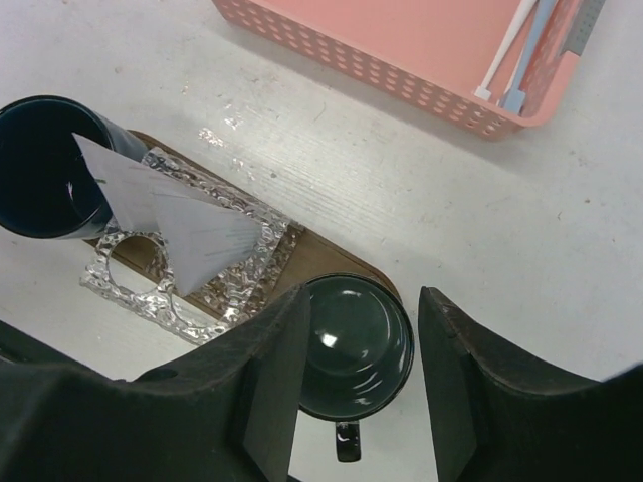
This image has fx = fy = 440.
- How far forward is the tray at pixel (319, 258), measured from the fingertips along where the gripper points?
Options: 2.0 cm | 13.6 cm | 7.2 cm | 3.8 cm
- 13.6 cm
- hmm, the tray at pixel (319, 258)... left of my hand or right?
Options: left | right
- left
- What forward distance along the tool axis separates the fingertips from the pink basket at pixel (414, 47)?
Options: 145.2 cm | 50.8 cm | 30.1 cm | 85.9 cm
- 30.1 cm
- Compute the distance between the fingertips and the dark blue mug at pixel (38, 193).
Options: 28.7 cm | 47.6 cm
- 28.7 cm
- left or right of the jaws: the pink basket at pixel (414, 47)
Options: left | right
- right
